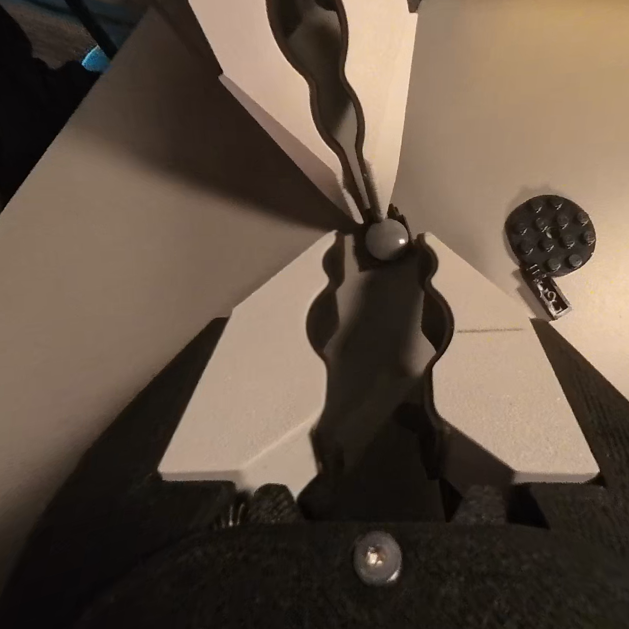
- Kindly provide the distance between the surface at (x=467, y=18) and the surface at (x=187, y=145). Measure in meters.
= 0.136
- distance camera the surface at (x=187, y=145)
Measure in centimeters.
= 17.1
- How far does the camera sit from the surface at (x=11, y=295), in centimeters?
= 16.9
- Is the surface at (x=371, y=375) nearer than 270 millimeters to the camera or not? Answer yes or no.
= Yes
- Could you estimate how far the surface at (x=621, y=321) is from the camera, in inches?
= 5.2
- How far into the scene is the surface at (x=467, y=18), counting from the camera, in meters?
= 0.165
